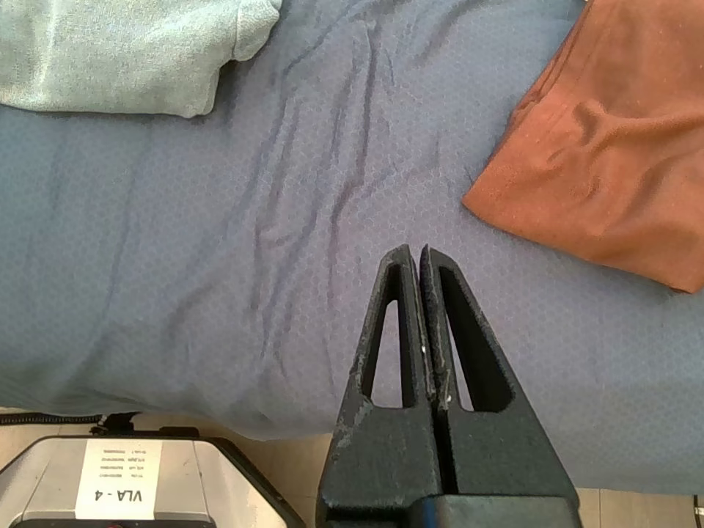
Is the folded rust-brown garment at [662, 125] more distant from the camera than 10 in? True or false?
true
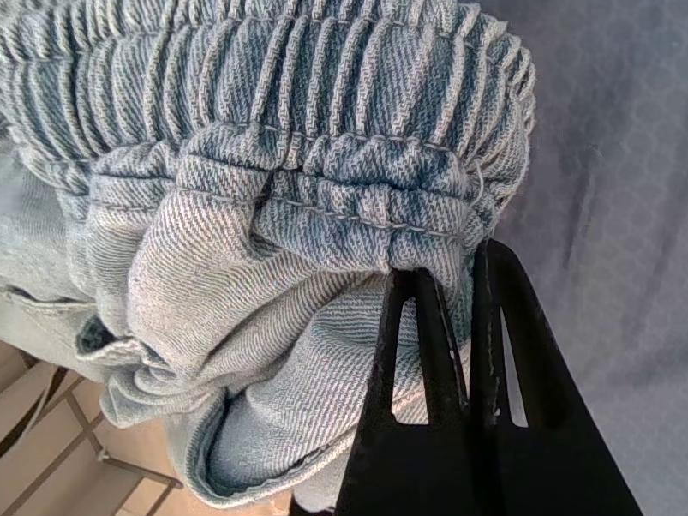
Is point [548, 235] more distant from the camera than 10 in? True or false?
false
